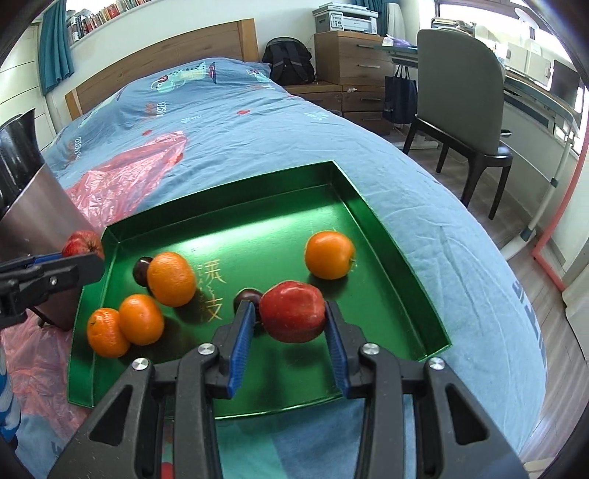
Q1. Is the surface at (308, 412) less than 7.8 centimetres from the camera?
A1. nope

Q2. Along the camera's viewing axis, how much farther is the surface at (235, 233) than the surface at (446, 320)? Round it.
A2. 9 centimetres

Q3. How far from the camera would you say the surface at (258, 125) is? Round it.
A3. 46 centimetres

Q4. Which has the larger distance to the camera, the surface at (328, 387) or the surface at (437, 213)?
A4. the surface at (437, 213)

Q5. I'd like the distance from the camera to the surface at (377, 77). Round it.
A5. 120 centimetres

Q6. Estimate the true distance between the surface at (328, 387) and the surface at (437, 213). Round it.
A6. 20 centimetres

